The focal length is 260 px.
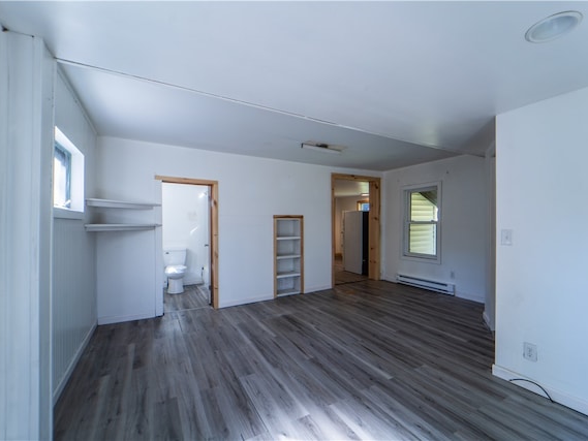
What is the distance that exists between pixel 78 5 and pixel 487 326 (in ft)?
14.9

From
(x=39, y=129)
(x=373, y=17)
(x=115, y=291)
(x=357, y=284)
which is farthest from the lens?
(x=357, y=284)

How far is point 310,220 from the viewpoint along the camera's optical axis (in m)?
5.06

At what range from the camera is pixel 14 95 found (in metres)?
1.39

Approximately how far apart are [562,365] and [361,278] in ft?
14.1

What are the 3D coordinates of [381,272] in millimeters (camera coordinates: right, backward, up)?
(2018, -5950, -1170)

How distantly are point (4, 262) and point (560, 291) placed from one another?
344 cm

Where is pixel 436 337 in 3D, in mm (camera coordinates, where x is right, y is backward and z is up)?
(1639, -2960, -1332)

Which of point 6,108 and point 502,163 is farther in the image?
point 502,163

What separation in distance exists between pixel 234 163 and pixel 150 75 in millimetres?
2485

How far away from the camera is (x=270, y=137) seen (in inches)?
133

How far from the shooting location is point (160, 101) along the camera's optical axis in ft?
7.81

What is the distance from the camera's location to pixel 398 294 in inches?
185

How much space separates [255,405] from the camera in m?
1.93

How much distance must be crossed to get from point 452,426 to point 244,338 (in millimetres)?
2109

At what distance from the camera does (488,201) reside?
332 cm

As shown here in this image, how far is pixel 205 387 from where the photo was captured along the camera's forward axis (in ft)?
7.06

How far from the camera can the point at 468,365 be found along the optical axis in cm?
238

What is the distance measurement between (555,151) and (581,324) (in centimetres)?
127

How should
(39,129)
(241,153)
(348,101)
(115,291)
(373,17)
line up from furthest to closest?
(241,153), (115,291), (348,101), (39,129), (373,17)

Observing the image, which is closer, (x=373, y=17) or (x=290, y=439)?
(x=373, y=17)

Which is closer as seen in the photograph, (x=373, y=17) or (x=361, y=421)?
(x=373, y=17)

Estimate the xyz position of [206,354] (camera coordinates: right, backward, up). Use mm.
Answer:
(-873, -2697, -1344)
